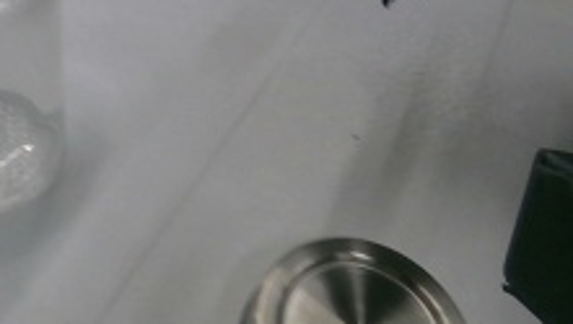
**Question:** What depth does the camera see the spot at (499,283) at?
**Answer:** 23.2 cm.

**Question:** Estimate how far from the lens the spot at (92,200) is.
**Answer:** 20.2 cm.

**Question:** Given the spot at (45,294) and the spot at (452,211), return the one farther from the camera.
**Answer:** The spot at (452,211).

